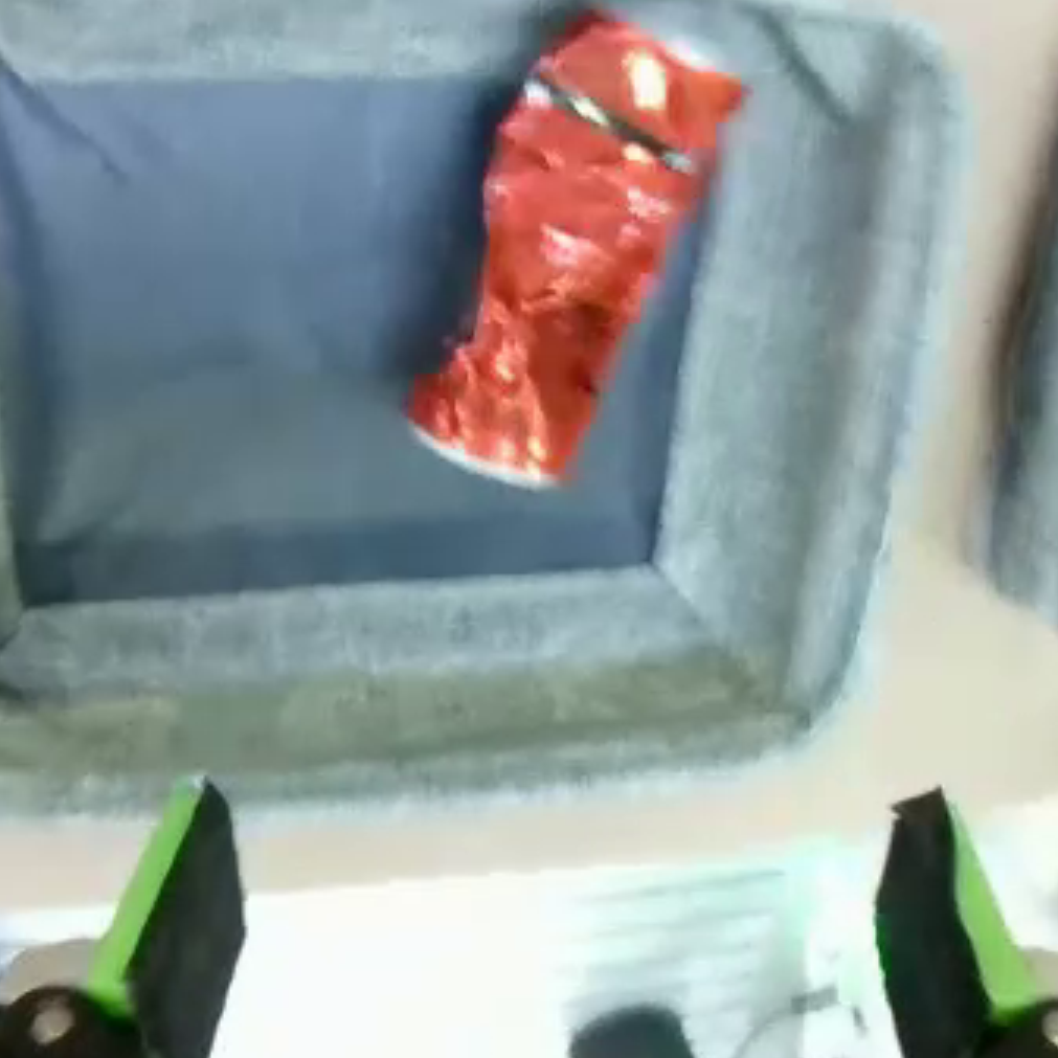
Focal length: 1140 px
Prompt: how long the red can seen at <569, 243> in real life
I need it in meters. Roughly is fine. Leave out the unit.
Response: 0.12

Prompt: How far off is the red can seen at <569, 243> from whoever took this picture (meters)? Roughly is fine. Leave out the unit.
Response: 0.28

